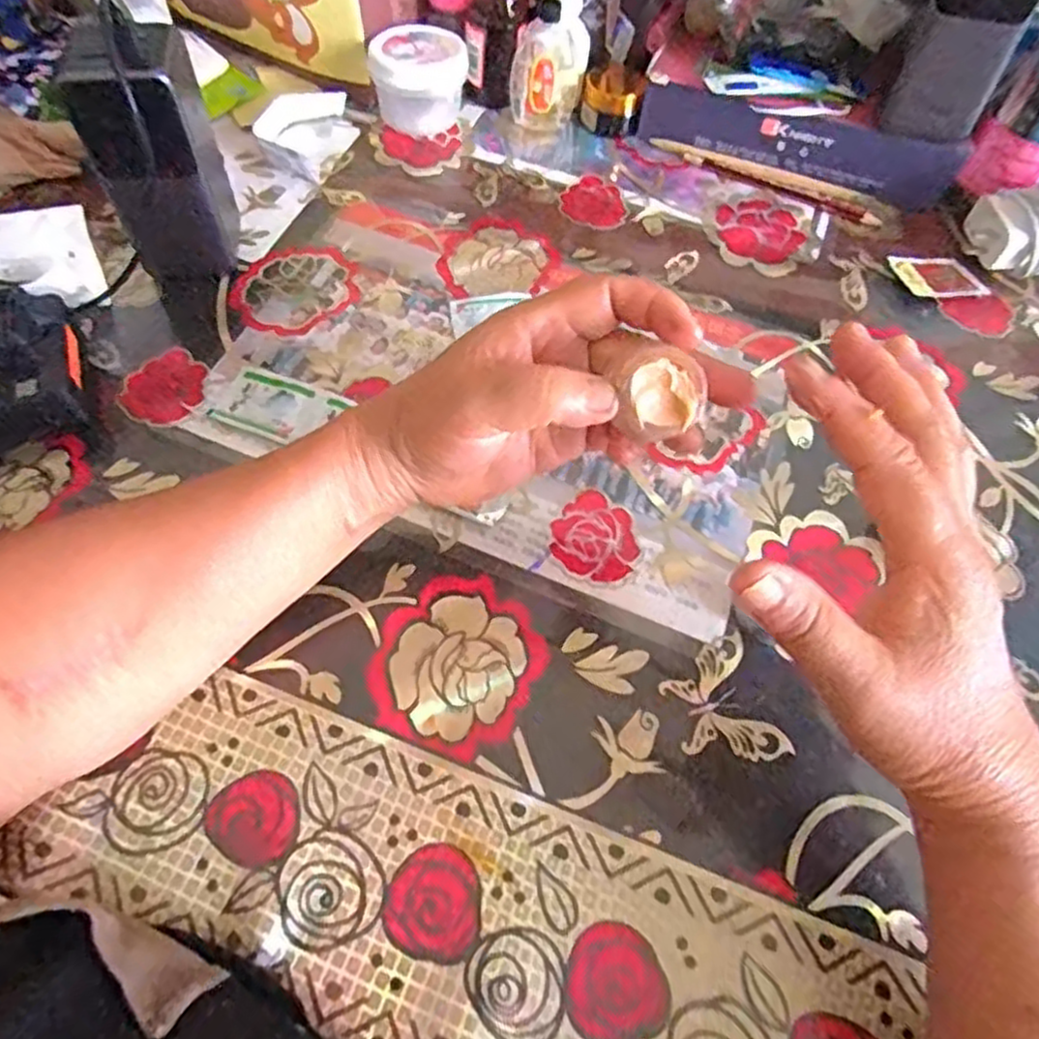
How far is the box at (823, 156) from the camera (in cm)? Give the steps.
Opposite edges: (638, 117), (954, 182)
True span ≈ 22.7 cm
Apparent span = √((954 − 638)² + (182 − 117)²) = 323 px
Focal length ≈ 730 px
Distance from the camera = focal length × true span ÷ apparent span = 730 × 22.7 ÷ 323 = 51.3 cm
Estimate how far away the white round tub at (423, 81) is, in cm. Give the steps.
Opposite edges: (417, 24), (417, 139)
True span ≈ 8.4 cm
Apparent span = 139 − 24 = 115 px
Distance from the camera = focal length × true span ÷ apparent span = 730 × 8.4 ÷ 115 = 53.3 cm
